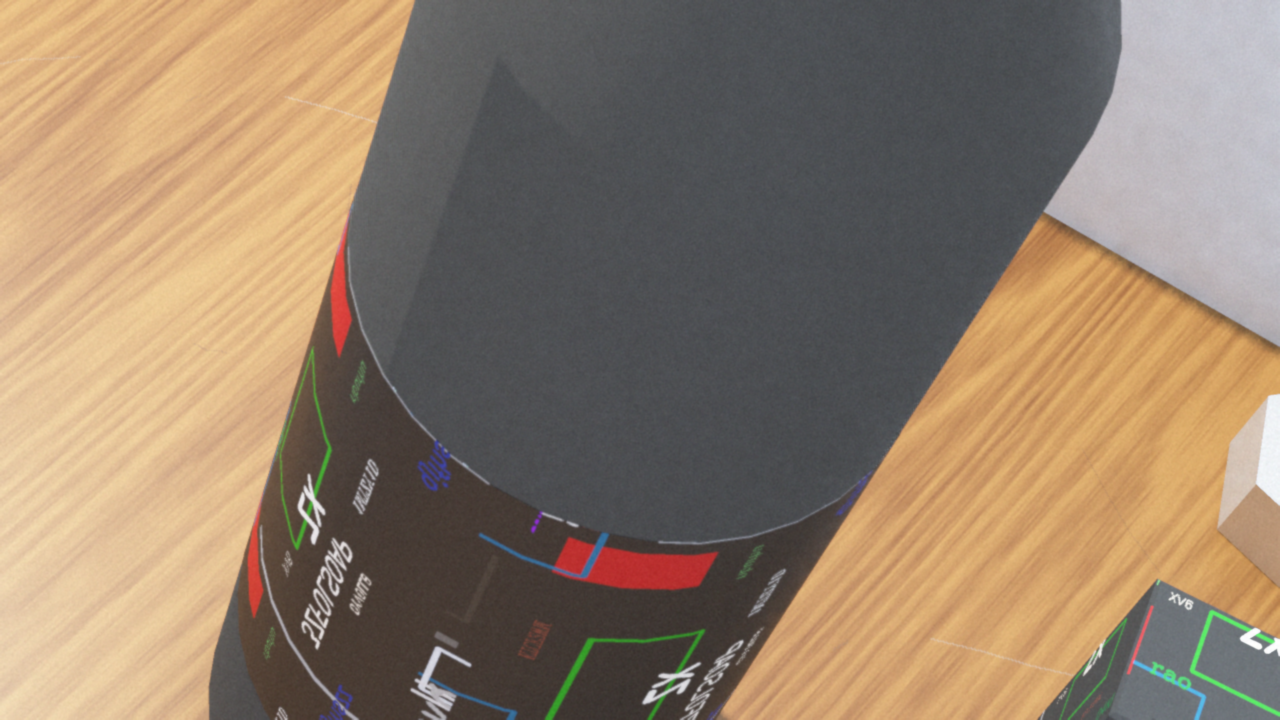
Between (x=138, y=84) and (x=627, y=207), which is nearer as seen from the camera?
(x=627, y=207)

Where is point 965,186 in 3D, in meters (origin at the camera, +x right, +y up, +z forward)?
(0.039, 0.021, 0.374)

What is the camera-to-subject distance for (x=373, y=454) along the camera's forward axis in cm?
45.2

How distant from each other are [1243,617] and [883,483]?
8.0cm

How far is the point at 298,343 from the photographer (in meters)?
0.619

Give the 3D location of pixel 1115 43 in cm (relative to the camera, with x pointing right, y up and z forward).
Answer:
(6.0, 4.0, 39.4)

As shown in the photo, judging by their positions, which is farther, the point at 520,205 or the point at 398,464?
the point at 398,464

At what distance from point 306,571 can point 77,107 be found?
0.177m

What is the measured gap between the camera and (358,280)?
1.445ft

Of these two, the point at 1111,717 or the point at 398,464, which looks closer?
the point at 398,464

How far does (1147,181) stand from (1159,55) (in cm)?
3.7

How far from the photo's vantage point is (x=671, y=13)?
360 millimetres

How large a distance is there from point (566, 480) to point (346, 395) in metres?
0.045

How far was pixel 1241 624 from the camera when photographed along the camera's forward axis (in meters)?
0.542

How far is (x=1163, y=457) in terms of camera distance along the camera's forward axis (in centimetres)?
65.7

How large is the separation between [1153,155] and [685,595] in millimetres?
240

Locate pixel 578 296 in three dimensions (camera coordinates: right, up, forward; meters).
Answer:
(-0.008, 0.008, 0.391)

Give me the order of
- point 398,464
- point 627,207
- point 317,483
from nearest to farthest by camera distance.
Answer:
point 627,207, point 398,464, point 317,483

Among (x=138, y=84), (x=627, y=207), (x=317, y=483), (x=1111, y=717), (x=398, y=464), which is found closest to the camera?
(x=627, y=207)

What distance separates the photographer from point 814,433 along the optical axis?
16.35 inches

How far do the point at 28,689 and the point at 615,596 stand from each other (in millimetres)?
162

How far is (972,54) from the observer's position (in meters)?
0.364

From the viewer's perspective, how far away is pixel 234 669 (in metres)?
0.547
